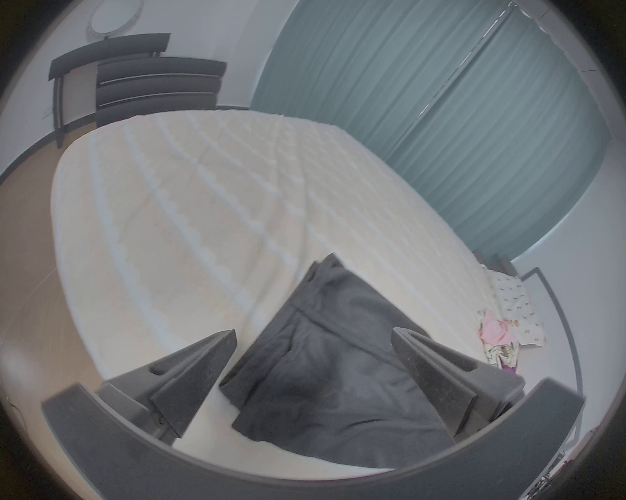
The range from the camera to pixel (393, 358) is 7 in.
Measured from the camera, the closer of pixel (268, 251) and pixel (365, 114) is pixel (268, 251).
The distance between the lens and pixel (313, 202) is 12 in.
